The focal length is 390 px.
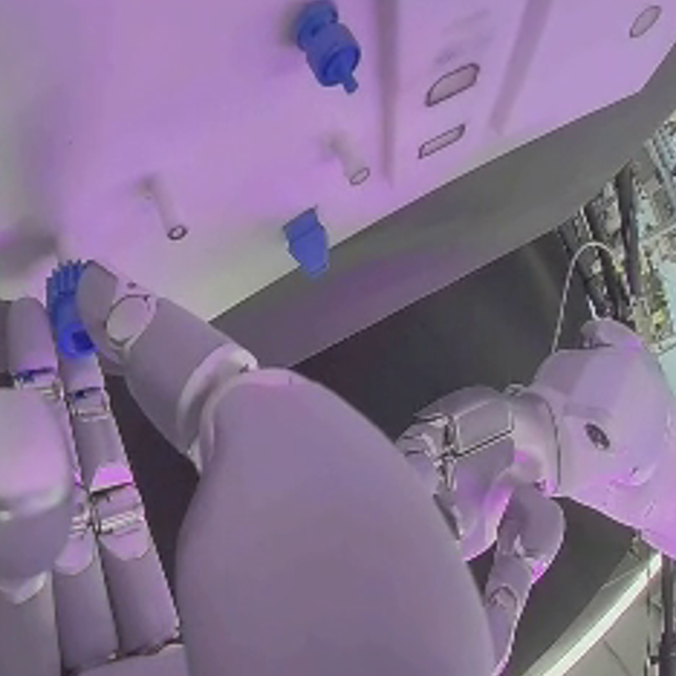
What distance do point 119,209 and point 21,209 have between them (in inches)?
1.48

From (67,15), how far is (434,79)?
127 millimetres

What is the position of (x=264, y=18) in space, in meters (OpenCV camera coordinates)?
(-0.014, -0.071, 0.097)

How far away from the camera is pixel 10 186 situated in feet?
0.277

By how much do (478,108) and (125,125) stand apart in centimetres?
15.9

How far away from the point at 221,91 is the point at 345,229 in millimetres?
157

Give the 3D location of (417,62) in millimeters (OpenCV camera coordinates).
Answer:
(33, -78, 133)

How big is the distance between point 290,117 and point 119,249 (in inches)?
3.27

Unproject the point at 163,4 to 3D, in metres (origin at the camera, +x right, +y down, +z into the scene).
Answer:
(-0.034, -0.065, 0.076)

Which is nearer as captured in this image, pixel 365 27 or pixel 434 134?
pixel 365 27

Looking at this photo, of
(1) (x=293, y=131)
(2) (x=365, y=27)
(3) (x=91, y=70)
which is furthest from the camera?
(1) (x=293, y=131)

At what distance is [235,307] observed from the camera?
287 mm

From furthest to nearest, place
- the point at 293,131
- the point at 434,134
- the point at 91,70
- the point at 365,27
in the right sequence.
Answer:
the point at 434,134
the point at 293,131
the point at 365,27
the point at 91,70

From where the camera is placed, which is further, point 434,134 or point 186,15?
point 434,134

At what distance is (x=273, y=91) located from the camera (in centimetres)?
12.3

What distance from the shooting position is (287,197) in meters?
0.189

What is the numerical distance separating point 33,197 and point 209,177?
6.7 cm

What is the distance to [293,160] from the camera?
16.5 centimetres

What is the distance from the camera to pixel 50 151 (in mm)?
86

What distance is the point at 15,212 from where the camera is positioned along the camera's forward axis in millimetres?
93

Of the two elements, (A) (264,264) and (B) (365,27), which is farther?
(A) (264,264)

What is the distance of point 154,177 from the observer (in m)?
0.125

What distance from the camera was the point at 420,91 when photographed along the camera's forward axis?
14.9 centimetres
